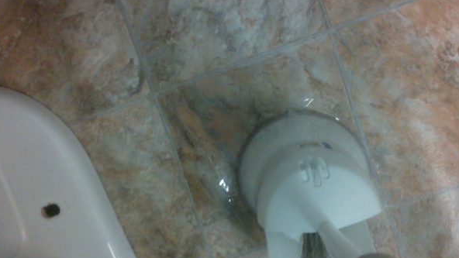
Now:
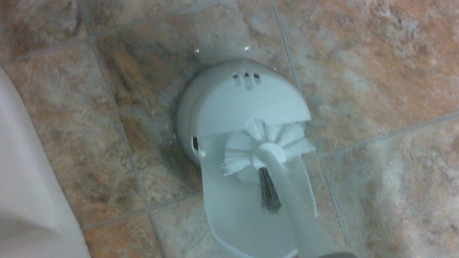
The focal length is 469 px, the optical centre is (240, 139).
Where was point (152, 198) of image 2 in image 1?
[217, 253]
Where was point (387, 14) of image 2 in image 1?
[455, 57]
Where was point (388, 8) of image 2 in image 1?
[457, 51]
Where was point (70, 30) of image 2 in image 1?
[134, 87]
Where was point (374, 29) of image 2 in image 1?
[442, 74]
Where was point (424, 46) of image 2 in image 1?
out of view
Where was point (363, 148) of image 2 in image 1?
[431, 199]
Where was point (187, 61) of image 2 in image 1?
[248, 114]
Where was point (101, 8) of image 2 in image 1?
[162, 66]
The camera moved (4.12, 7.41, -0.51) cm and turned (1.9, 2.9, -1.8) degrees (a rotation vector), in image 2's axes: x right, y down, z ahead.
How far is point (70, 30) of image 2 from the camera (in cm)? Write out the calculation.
Same point in image 1: (134, 87)
Lens distortion: small
With the camera's turn undone = (134, 87) rotated by (-1.9, -2.9, 1.8) degrees = (111, 98)
Shift in y = 98 - 30 = 68 px
Pixels from centre = 98 - 139 = -41 px
Depth = (focal length * move down - pixels from centre * move ahead) / shift = (469 * 7.41 - (-41) * (-0.51)) / 68 = (3475.29 - 20.91) / 68 = 3454.38 / 68 = 50.8 cm
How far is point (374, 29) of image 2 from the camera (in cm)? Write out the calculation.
Same point in image 1: (442, 74)
Lens distortion: small
With the camera's turn undone = (442, 74) rotated by (-1.9, -2.9, 1.8) degrees = (415, 97)
Shift in y = 97 - 29 = 68 px
Pixels from centre = 97 - 139 = -42 px
Depth = (focal length * move down - pixels from centre * move ahead) / shift = (469 * 7.41 - (-42) * (-0.51)) / 68 = (3475.29 - 21.42) / 68 = 3453.87 / 68 = 50.8 cm
